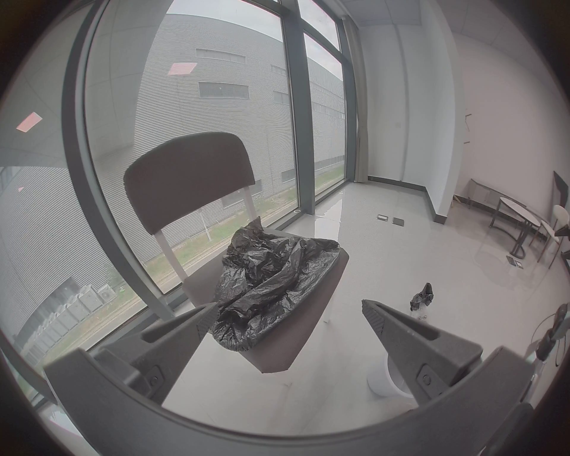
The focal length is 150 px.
Prompt: I'm trying to figure out if the surface at column 266, row 108 or the surface at column 186, row 253 is closer to the camera. Which?
Response: the surface at column 186, row 253

Prompt: Is the surface at column 394, row 156 nearer to the camera than the surface at column 296, row 340, or the other way round?
Response: the surface at column 296, row 340

Prompt: closer to camera: the surface at column 176, row 117 or the surface at column 300, row 129?
Response: the surface at column 176, row 117

Prompt: Would you say the surface at column 237, row 116 sits under 40 cm away from the camera? True or false?
Response: false

